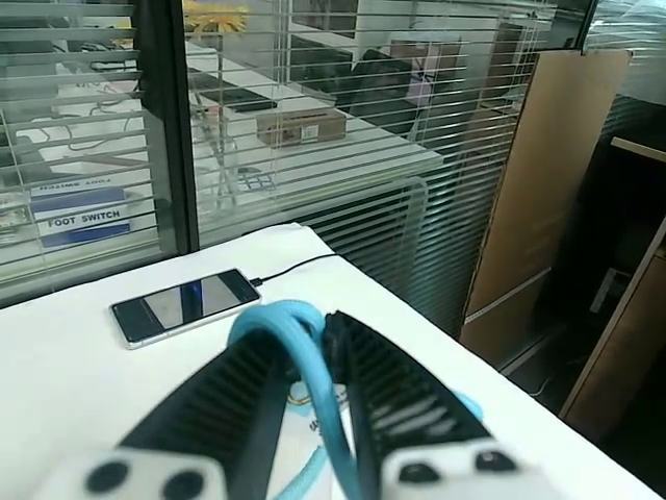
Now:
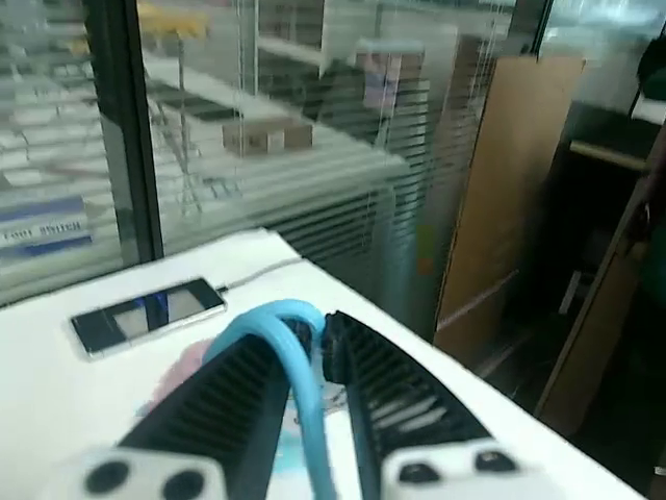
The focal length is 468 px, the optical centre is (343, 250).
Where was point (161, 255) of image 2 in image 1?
[197, 246]
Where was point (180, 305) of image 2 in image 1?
[215, 297]
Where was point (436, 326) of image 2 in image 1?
[464, 320]
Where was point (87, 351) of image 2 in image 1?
[127, 339]
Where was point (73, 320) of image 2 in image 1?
[113, 308]
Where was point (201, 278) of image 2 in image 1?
[235, 270]
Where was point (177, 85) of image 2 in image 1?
[215, 78]
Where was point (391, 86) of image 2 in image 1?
[427, 78]
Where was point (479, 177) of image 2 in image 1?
[514, 172]
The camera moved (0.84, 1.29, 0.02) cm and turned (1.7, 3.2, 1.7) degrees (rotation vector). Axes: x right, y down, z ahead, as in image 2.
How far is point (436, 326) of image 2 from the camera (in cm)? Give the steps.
Match in image 1: (464, 320)
Lens distortion: small
With the camera's turn undone = (464, 320) rotated by (-1.7, -3.2, -1.7) degrees = (439, 330)
Parallax in y = 330 − 326 = 4 px, too small to triangulate
Depth by eye ≈ 126.9 cm
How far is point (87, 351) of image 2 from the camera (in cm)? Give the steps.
Match in image 1: (127, 339)
Lens distortion: small
With the camera's turn undone = (127, 339) rotated by (-1.7, -3.2, -1.7) degrees = (96, 363)
Parallax in y = 363 − 351 = 12 px
Pixels from centre = 363 − 250 = 113 px
Depth = (focal length × move down − pixels from centre × move ahead) ÷ parallax = (468 × 1.29 − 113 × 0.02) ÷ 12 = (603.72 − 2.26) ÷ 12 = 601.46 ÷ 12 = 50.1 cm
